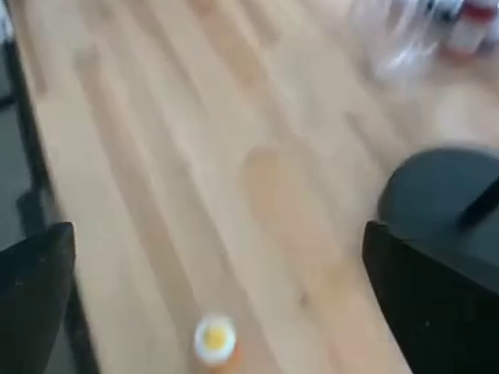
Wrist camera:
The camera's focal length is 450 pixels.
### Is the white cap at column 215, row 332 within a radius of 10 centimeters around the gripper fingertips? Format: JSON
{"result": false}

